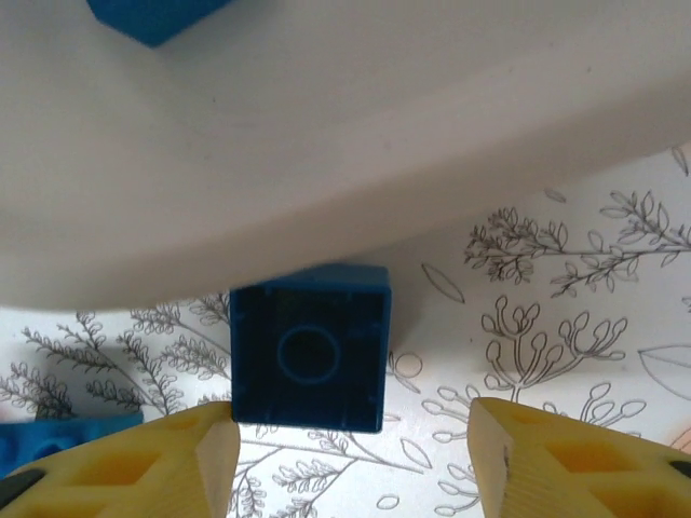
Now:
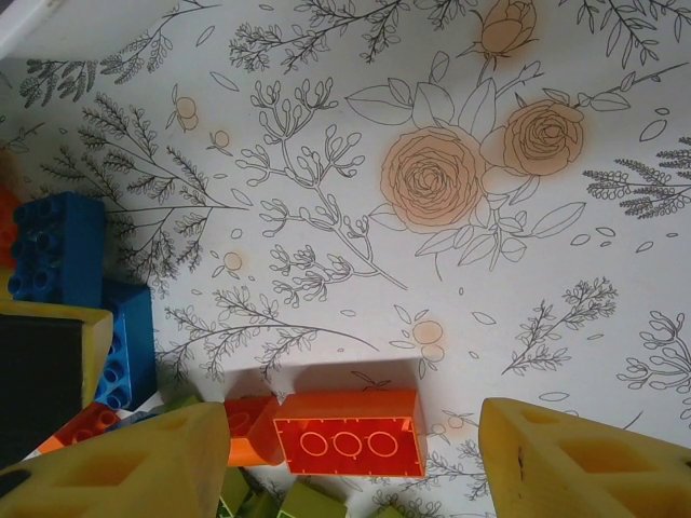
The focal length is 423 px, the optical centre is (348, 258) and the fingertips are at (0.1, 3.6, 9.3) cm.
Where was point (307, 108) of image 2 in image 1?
[572, 352]
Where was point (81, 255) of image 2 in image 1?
out of view
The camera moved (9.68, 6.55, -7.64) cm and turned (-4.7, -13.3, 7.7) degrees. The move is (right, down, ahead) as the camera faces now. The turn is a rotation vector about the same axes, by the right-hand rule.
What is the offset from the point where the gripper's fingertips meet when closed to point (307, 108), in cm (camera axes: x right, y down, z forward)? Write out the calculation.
In image 1: (572, 352)
Lens distortion: small
Without the rotation = (572, 352) rotated by (4.7, 13.3, -7.7) degrees = (725, 286)
Disparity in x = 725 - 307 = 418 px
Pixels from centre = 725 - 348 = 377 px
Depth = (focal length × move right - pixels from centre × move ahead) / disparity = (423 × 9.68 - 377 × (-7.64)) / 418 = (4094.64 - (-2880.28)) / 418 = 6974.92 / 418 = 16.7 cm
Right of the camera = (x - centre x) × depth / focal length = (307 - 348) × 16.7 / 423 = -1.6 cm
Down from the camera = (y - centre y) × depth / focal length = (108 - 258) × 16.7 / 423 = -5.9 cm
Offset = (right, down, depth) - fingertips = (-1.6, -5.9, 16.7) - (0.1, 3.6, 9.3) = (-1.7, -9.5, 7.4) cm
Between the fingers? no
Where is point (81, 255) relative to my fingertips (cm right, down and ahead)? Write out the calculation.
In image 1: out of view, so can't triangulate
Estimated depth ≈ 18.9 cm
Right of the camera ≈ -12.1 cm
Down from the camera ≈ -0.2 cm
Offset = (right, down, depth) - fingertips = (-12.1, -0.2, 18.9) - (0.1, 3.6, 9.3) = (-12.2, -3.8, 9.6) cm
Between the fingers? no
